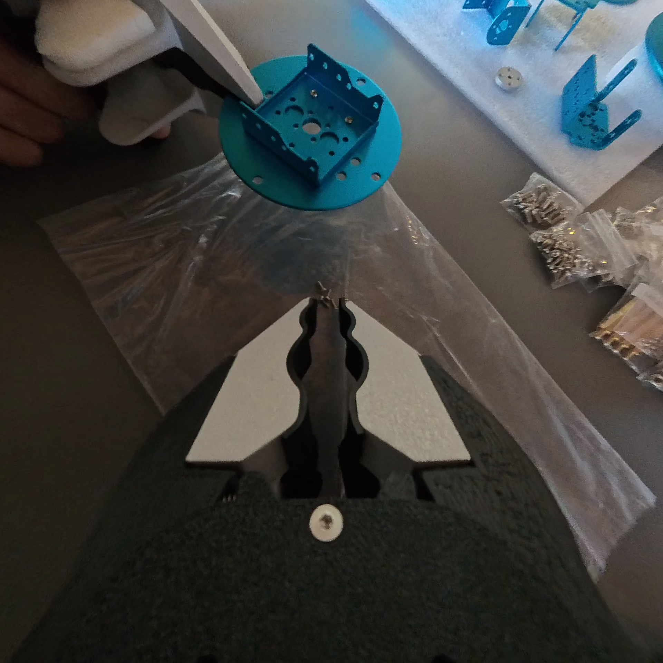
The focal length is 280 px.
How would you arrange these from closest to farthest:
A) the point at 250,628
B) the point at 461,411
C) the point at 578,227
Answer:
the point at 250,628, the point at 461,411, the point at 578,227

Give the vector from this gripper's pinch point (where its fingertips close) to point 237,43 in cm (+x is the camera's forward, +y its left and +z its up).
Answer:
(4.7, 6.7, 19.1)

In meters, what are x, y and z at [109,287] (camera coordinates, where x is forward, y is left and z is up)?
(0.146, 0.116, 0.023)

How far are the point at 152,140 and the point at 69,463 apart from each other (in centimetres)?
18.3

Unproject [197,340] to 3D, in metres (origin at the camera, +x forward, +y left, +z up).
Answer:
(0.144, 0.069, -0.005)

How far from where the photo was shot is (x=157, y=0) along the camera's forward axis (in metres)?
0.102

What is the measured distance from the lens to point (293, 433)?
2.76 inches

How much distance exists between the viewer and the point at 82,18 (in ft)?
0.329

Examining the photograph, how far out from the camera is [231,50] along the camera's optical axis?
0.367ft

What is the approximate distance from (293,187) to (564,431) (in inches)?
7.35

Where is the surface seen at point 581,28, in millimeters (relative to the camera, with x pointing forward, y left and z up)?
(241, -216, 262)

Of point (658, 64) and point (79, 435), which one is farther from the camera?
point (658, 64)

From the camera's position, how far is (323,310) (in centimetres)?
15.5

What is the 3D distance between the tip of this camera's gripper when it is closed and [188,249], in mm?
85

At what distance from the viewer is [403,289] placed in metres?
0.164

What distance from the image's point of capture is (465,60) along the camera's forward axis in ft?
0.705

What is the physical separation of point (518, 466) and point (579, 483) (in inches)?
5.07

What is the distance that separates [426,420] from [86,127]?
246 millimetres

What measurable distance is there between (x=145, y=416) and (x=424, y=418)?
0.129 metres

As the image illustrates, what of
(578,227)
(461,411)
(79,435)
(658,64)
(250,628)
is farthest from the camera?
(658,64)

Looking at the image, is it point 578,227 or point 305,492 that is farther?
point 578,227

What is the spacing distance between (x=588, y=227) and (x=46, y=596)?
0.332 meters

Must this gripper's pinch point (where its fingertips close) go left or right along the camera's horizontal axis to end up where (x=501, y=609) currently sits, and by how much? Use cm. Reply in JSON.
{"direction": "right", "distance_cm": 2.5}

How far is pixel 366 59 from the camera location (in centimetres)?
20.9

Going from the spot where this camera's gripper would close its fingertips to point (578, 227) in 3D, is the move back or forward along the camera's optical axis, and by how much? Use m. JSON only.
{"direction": "forward", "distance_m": 0.024}

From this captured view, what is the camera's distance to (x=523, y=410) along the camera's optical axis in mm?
152

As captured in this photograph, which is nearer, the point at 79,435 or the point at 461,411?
the point at 461,411
